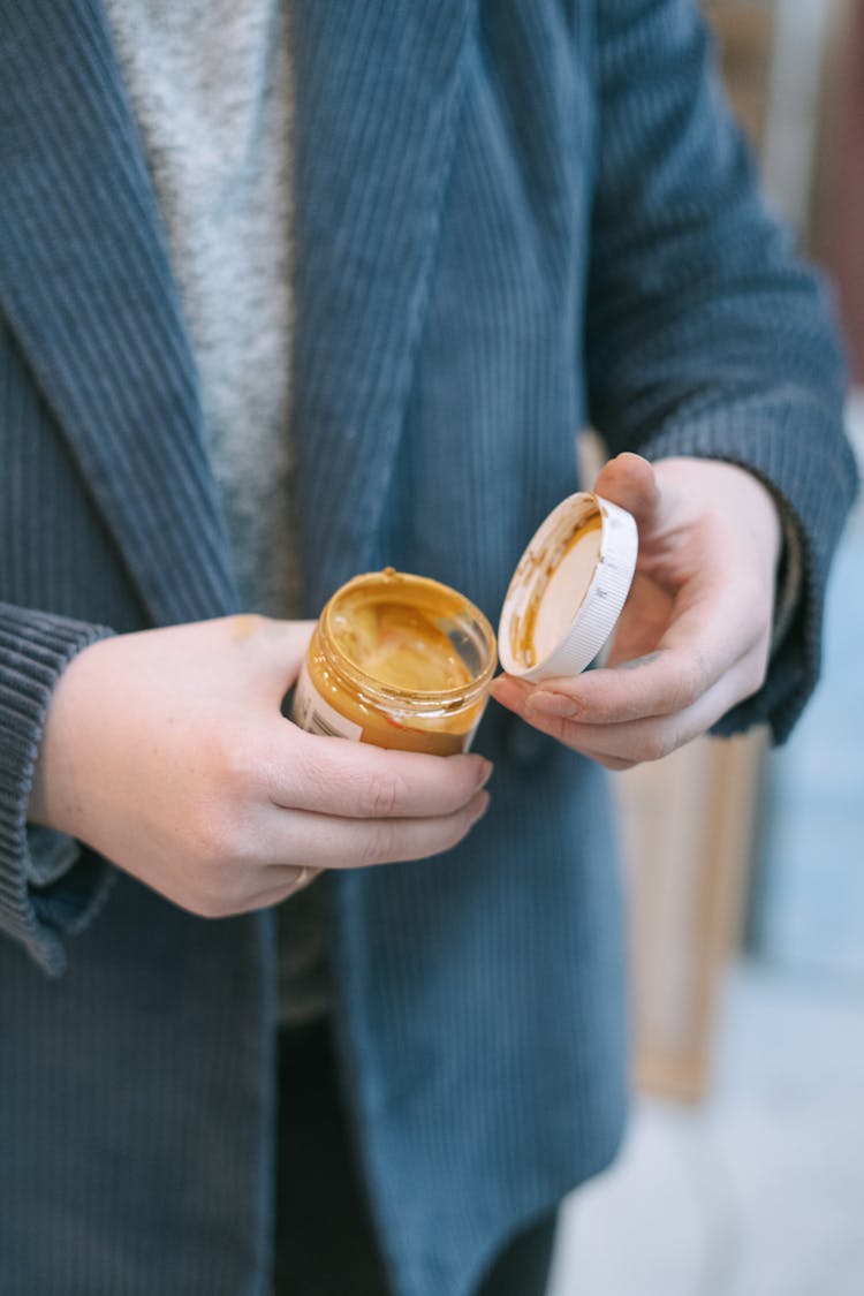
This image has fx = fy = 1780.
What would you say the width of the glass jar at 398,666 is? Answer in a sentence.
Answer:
Side to side, the width of the glass jar at 398,666 is about 61 millimetres.
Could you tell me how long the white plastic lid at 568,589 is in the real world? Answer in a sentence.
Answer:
At full length, the white plastic lid at 568,589 measures close to 61 millimetres.
